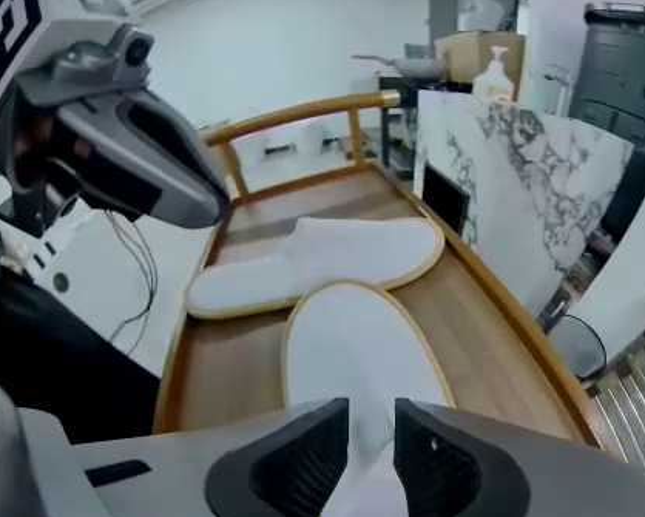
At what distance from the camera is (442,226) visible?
0.233 meters

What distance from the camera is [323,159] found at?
2813 millimetres

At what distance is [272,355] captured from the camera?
0.589ft

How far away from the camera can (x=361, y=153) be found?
0.429 metres

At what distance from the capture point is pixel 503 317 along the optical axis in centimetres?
14.4

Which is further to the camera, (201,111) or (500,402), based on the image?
(201,111)

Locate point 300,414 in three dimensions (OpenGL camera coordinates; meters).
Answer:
(-0.012, -0.067, -0.089)

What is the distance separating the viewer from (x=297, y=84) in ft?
9.308

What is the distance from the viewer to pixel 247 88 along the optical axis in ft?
9.346

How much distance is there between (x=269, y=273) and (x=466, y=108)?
0.527 meters

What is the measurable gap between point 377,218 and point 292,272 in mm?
136

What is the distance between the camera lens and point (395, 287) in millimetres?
200

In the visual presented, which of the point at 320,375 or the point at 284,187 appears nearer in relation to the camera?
the point at 320,375

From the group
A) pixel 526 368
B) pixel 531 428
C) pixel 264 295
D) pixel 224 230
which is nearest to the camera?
pixel 531 428

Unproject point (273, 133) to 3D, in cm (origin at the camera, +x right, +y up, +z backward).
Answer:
(-73.6, 179.0, -325.9)

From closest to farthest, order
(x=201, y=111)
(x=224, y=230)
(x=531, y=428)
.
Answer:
(x=531, y=428)
(x=224, y=230)
(x=201, y=111)

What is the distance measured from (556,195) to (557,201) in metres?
0.022

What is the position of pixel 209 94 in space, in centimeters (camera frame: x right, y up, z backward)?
(-158.9, 220.0, -283.1)

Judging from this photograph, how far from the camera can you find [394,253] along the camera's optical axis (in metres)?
0.222

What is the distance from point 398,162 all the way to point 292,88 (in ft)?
8.086

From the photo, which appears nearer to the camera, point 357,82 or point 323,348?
point 323,348

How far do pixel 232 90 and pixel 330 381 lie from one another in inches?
148.74

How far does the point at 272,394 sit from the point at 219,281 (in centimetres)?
13.4
